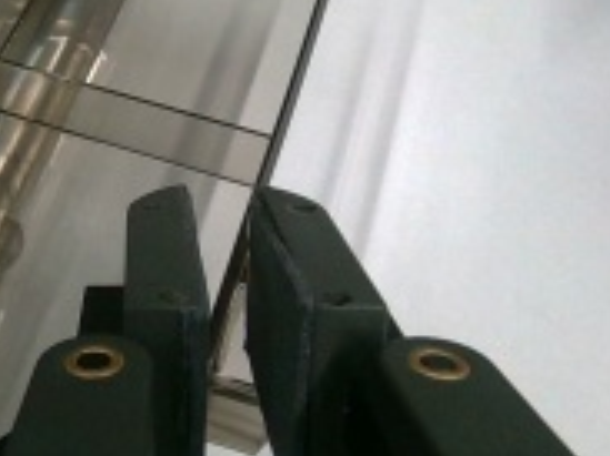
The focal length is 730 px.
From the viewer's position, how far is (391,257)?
18.4 centimetres

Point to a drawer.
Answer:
(291,84)

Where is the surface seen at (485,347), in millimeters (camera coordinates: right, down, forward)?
(39, 27, 176)

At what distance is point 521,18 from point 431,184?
0.218ft

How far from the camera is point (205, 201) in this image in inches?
7.40

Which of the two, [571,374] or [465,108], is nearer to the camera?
[571,374]

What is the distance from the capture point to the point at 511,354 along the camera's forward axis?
17.6 centimetres

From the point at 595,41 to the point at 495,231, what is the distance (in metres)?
0.07

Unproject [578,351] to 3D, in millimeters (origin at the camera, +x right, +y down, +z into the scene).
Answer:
(60, 27, 179)

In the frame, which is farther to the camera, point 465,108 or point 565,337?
point 465,108

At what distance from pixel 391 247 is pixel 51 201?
0.285ft

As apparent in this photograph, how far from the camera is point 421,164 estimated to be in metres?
0.20

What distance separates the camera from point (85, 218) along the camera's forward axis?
0.18 m

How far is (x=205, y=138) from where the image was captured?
19.7 cm

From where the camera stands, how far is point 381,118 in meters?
0.20

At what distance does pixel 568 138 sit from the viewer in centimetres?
20.7
